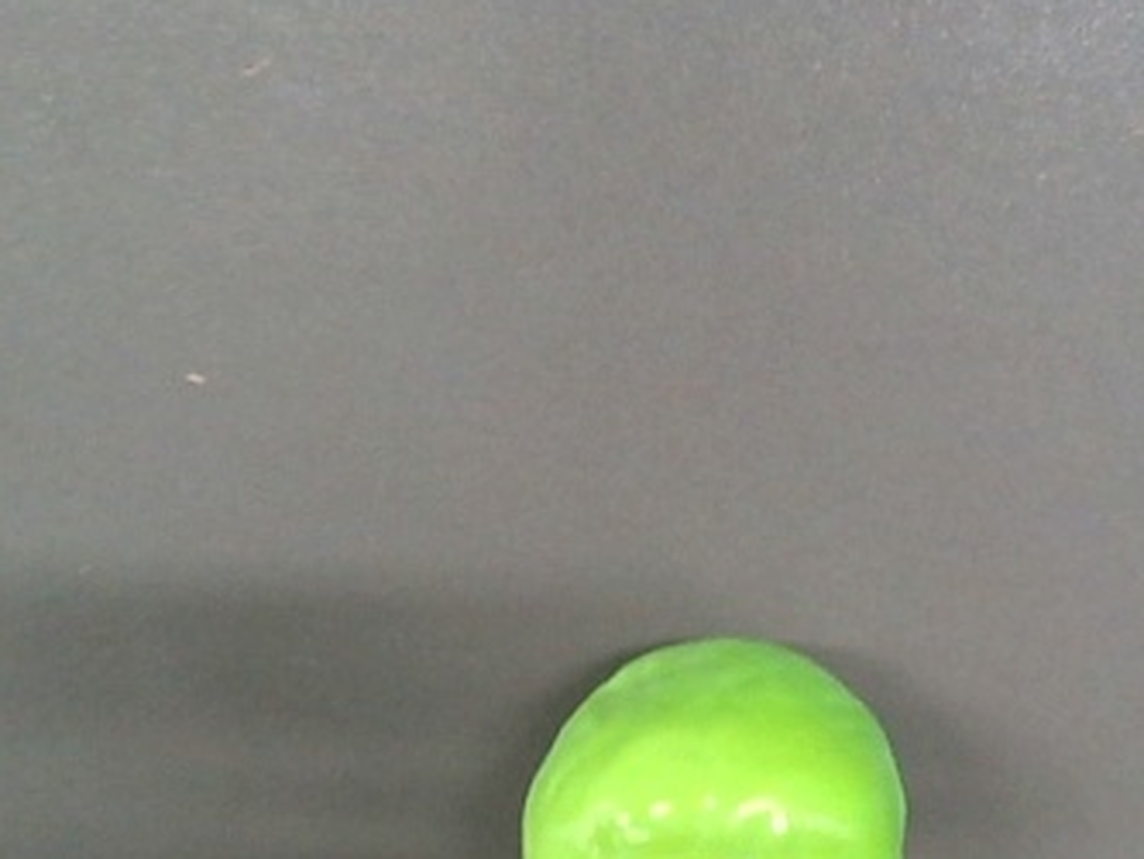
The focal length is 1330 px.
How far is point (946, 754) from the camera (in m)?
0.300
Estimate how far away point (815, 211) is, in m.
0.275
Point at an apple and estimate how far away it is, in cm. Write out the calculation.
Pixel: (712, 840)
Opposite edges: (523, 848), (901, 848)
Apparent size = 901 − 523 = 378 px
Physical size ≈ 7.1 cm
Distance from the camera = focal length × physical size ÷ apparent size = 1330 × 7.1 ÷ 378 = 25.0 cm
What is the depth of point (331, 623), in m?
0.293
